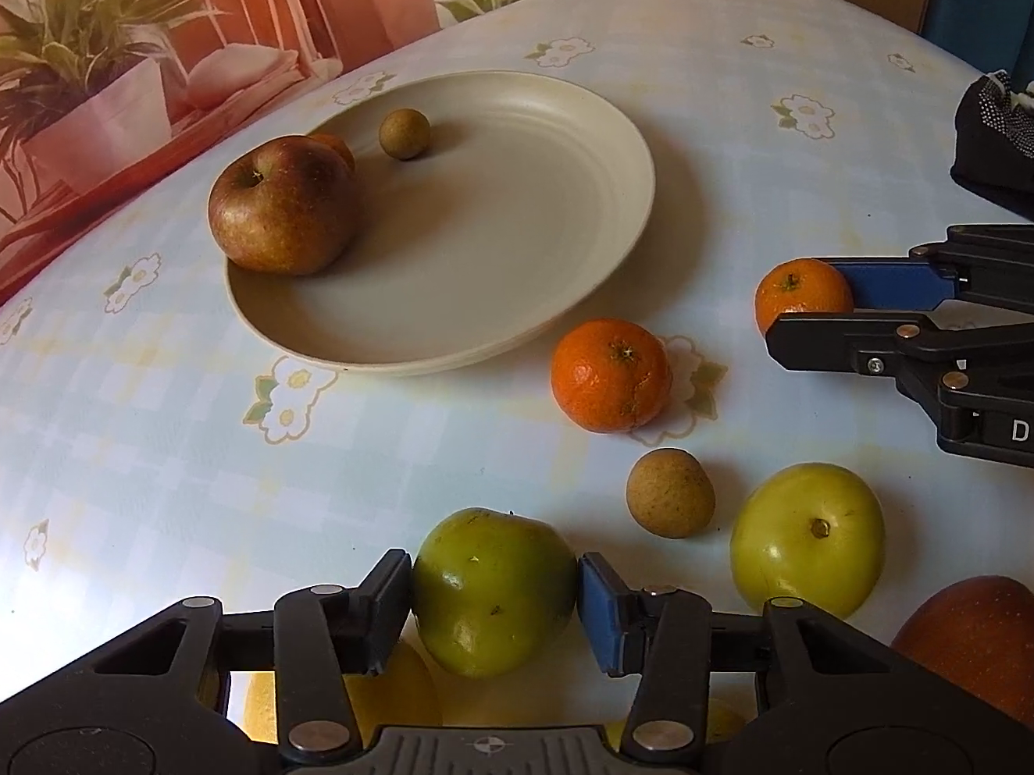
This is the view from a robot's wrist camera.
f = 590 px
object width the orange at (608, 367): 0.039 meters
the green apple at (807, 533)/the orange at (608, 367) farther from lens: The orange
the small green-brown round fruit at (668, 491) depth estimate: 0.164 meters
